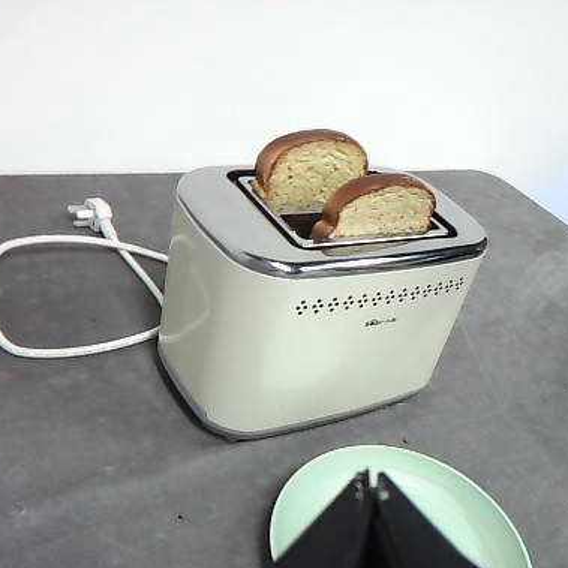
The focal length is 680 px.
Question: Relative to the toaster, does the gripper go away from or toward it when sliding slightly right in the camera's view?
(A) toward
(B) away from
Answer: B

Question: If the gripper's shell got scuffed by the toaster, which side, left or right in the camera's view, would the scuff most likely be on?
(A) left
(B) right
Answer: A

